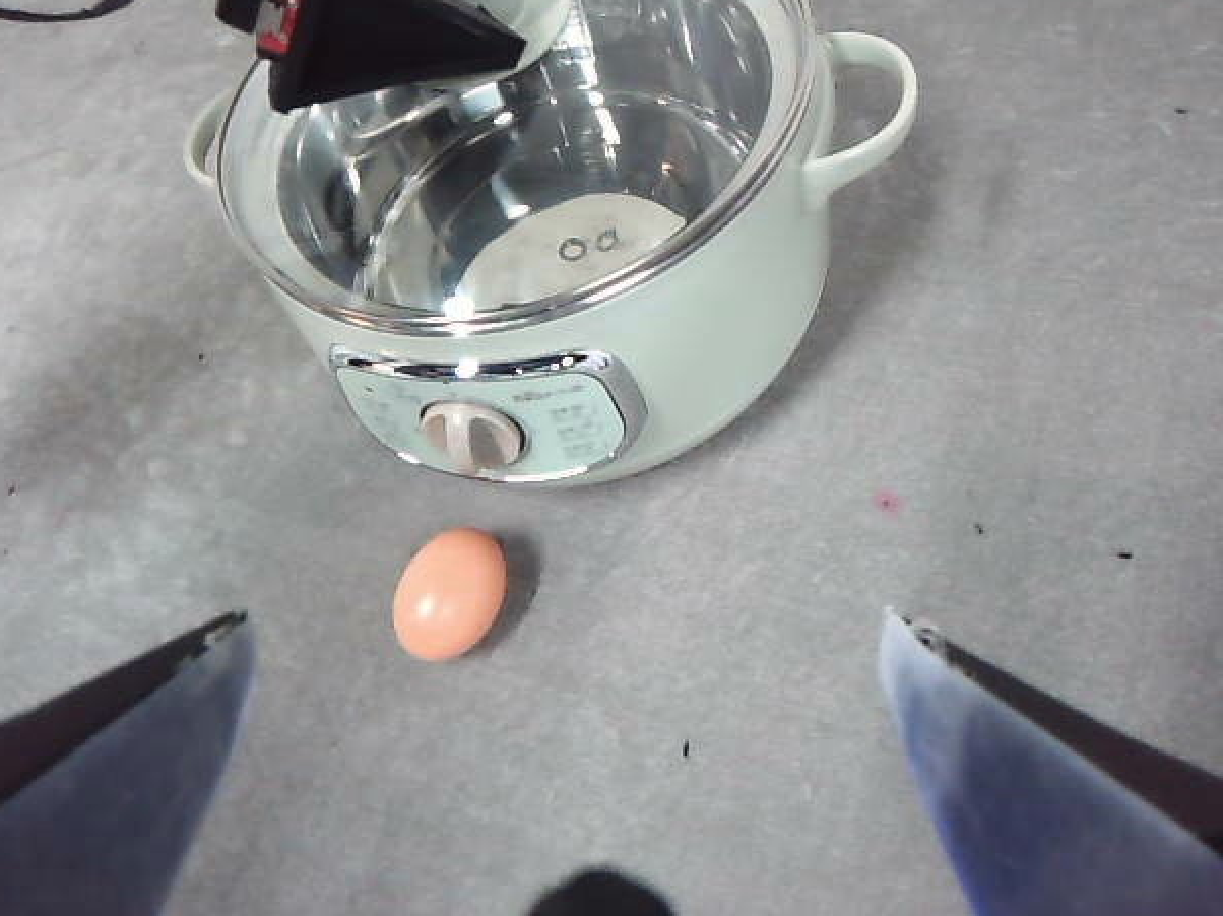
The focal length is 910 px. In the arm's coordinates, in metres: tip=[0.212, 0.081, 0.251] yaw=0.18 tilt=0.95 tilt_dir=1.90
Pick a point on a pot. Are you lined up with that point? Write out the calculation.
Pot: at (736, 364)
Spot straight below the gripper: (714, 881)
Error right in the image ≈ 0.027 m
Error up in the image ≈ 0.179 m
Image right, in the arm's axes = (cos(yaw), sin(yaw)) = (cos(0.18), sin(0.18)) = (0.984, 0.179)
Image up, in the arm's axes = (-sin(yaw), cos(yaw)) = (-0.179, 0.984)
Move = error right × image right + error up × image up = 0.027 × (0.984, 0.179) + 0.179 × (-0.179, 0.984) = (-0.005, 0.181) m
Goal = tip + move = (0.212, 0.081) + (-0.005, 0.181) = (0.207, 0.262) m
Length of the move = √((-0.005)² + 0.181²) = 0.181 m
Lined up (within 0.02 m)? 0.181 ≥ 0.02, so no
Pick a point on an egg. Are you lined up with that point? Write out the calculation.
Egg: at (447, 596)
Spot straight below the gripper: (714, 881)
Error right in the image ≈ -0.097 m
Error up in the image ≈ 0.102 m
Image right, in the arm's axes = (cos(yaw), sin(yaw)) = (cos(0.18), sin(0.18)) = (0.984, 0.179)
Image up, in the arm's axes = (-sin(yaw), cos(yaw)) = (-0.179, 0.984)
Move = error right × image right + error up × image up = -0.097 × (0.984, 0.179) + 0.102 × (-0.179, 0.984) = (-0.114, 0.083) m
Goal = tip + move = (0.212, 0.081) + (-0.114, 0.083) = (0.098, 0.164) m
Length of the move = √((-0.114)² + 0.083²) = 0.141 m
Lined up (within 0.02 m)? 0.141 ≥ 0.02, so no
